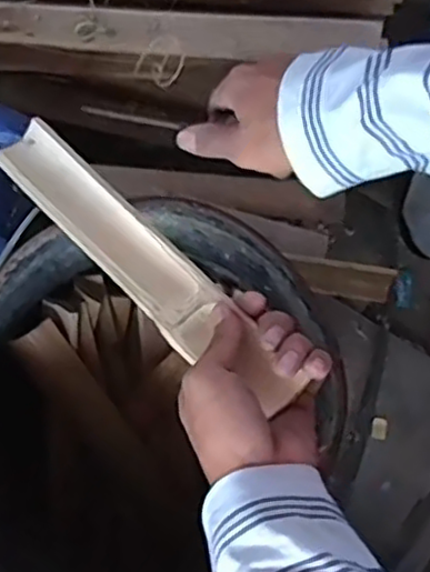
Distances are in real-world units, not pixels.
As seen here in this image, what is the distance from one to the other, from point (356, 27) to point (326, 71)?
0.940 ft

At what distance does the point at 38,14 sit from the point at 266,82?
0.337 m

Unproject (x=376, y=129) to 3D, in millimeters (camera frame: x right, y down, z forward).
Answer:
(87, -85, 404)

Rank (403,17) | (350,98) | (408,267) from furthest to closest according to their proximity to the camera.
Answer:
(408,267)
(403,17)
(350,98)

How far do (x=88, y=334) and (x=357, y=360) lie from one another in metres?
0.373

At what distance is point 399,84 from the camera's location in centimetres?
38.9

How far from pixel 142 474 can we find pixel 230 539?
0.318 metres

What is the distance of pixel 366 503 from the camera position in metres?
0.853

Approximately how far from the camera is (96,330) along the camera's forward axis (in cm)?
64.5

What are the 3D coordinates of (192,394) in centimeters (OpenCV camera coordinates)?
(-1.3, 6.0, 40.6)

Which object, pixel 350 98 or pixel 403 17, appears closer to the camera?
pixel 350 98

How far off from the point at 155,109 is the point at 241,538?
1.754 feet

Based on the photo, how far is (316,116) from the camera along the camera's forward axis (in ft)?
1.367

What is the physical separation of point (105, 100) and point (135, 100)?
0.110ft

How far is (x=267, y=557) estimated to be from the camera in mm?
367

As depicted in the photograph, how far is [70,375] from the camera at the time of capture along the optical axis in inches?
25.16

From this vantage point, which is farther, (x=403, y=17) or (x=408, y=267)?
(x=408, y=267)

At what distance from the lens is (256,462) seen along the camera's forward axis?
0.397 meters

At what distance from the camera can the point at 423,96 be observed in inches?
15.02

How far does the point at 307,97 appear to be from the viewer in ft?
1.389

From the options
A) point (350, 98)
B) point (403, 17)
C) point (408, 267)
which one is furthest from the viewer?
point (408, 267)

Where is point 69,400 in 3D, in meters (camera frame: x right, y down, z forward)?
(-0.130, 0.102, 0.646)
